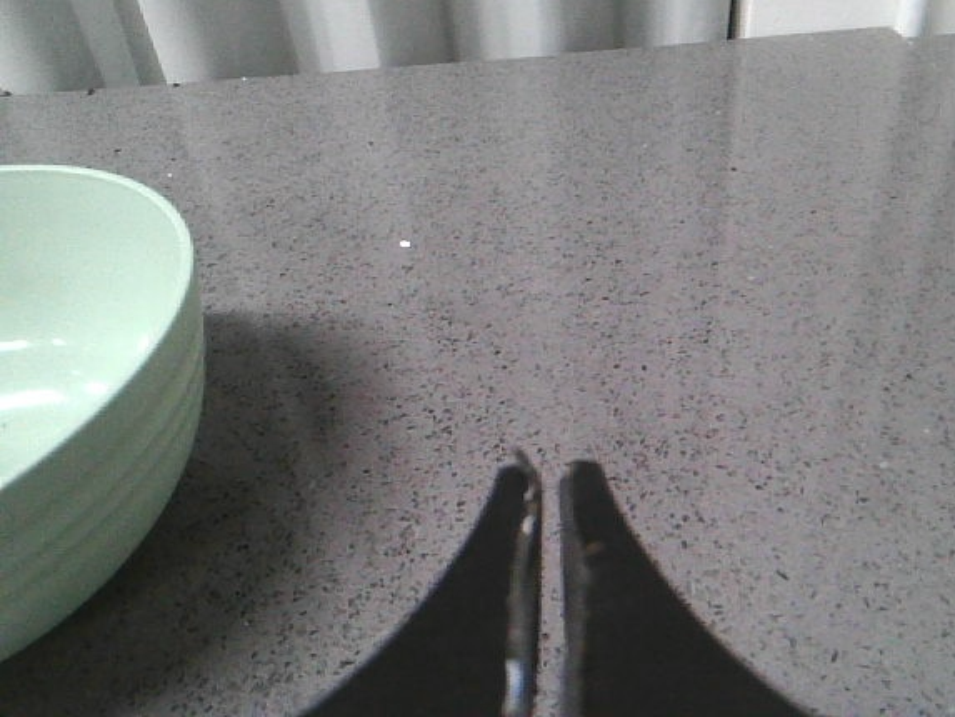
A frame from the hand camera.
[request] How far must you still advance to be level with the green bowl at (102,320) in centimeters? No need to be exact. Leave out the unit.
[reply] 20
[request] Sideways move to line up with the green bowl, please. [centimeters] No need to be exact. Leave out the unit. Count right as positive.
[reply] -17
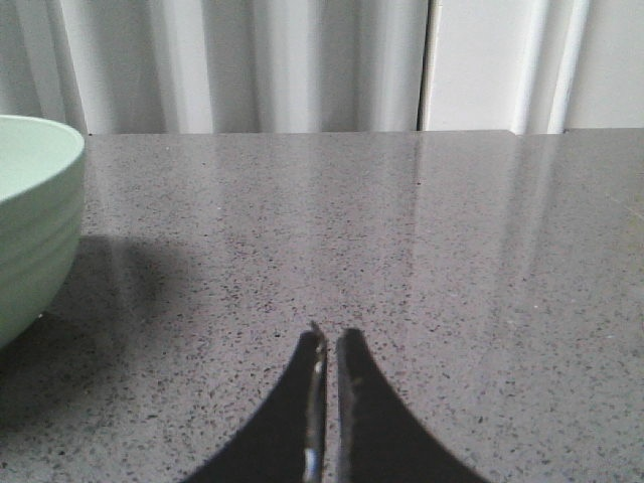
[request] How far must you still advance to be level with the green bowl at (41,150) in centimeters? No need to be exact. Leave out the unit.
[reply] 19
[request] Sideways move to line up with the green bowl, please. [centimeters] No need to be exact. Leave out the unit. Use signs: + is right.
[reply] -16
